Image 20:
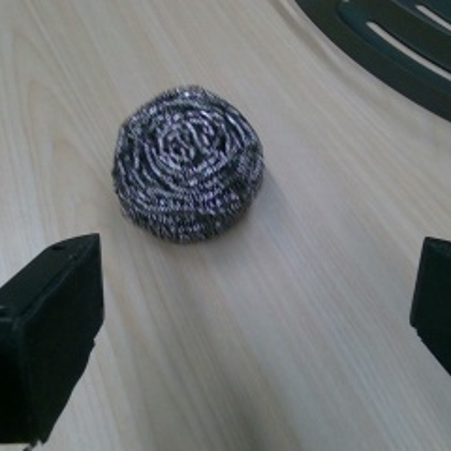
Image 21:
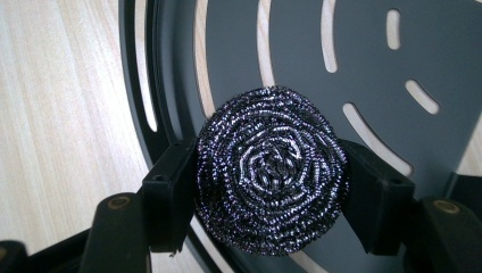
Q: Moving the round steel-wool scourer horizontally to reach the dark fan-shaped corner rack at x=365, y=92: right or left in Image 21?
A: Right.
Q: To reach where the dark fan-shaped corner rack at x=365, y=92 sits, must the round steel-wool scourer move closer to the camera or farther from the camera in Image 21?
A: Farther.
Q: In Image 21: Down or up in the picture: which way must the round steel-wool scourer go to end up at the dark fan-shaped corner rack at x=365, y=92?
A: Up.
